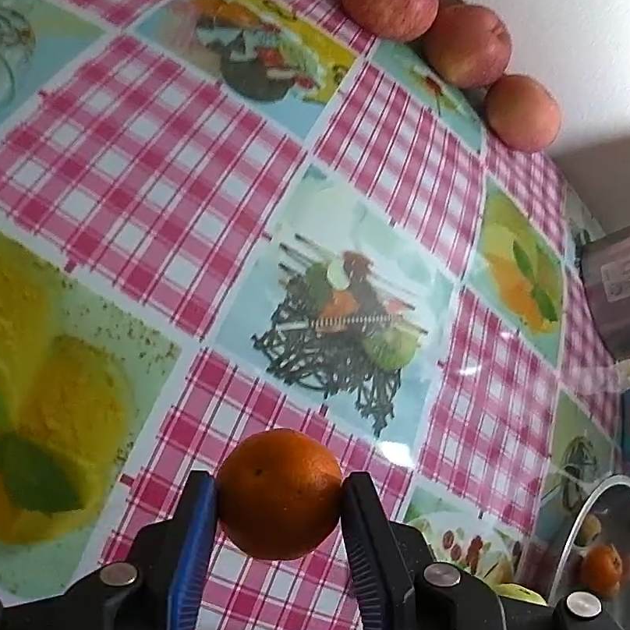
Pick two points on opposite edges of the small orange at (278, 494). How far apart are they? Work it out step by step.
Real size ≈ 3.4 cm
Edge pixels: (278, 429), (278, 559)
Size in the image = 559 - 429 = 130 px
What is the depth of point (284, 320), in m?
0.208
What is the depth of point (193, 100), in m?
0.208
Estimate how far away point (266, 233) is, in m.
0.213
